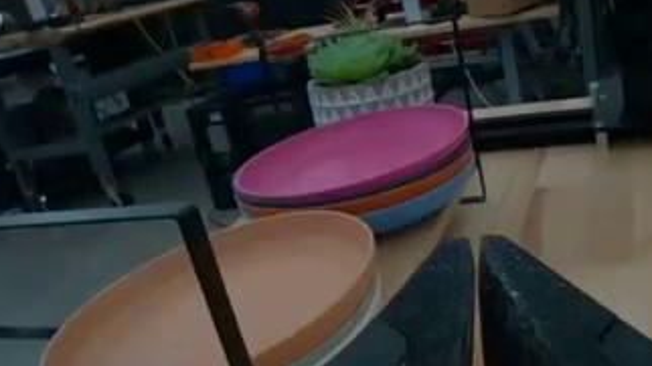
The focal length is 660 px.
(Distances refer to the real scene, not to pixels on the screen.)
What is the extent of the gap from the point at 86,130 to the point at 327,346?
3548 millimetres

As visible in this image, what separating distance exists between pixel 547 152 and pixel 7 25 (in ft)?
12.38

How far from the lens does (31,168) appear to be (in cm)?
389.1

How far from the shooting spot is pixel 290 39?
3272mm

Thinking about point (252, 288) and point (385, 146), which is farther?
point (385, 146)

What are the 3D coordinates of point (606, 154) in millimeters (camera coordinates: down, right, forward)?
(-29, 292, 649)

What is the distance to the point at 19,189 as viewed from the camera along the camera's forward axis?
12.988 ft

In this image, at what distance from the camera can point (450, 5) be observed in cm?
264.3

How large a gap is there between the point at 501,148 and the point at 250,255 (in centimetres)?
39.3

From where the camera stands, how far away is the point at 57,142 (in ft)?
12.46

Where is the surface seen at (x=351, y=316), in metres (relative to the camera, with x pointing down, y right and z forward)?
(0.068, 0.014, 0.338)

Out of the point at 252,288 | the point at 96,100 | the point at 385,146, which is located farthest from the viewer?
the point at 96,100

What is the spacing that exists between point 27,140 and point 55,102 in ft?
0.89

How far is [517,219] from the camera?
0.56 metres

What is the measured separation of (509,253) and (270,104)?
2.93 m

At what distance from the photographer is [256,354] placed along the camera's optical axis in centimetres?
30.6

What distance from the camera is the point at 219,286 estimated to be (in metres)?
0.25

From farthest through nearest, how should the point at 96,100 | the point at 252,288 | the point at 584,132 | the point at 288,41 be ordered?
1. the point at 96,100
2. the point at 288,41
3. the point at 584,132
4. the point at 252,288

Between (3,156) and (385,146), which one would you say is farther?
(3,156)

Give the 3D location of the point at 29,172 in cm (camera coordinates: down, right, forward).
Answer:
(-6.0, -160.9, 387.9)

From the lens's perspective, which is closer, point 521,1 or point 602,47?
point 602,47

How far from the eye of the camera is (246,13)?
341.5 cm

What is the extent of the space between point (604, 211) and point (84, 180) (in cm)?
388.8
